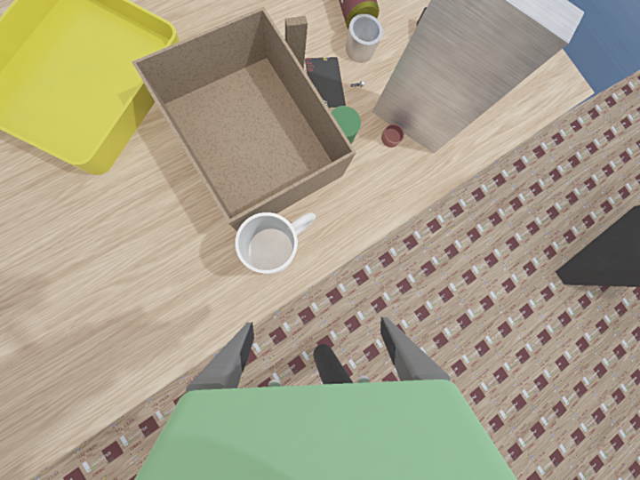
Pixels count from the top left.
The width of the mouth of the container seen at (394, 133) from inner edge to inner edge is 3 cm.
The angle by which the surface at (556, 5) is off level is 0°.
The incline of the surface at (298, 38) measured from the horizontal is 90°.
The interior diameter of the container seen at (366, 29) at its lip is 4 cm.
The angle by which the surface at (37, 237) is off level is 0°.
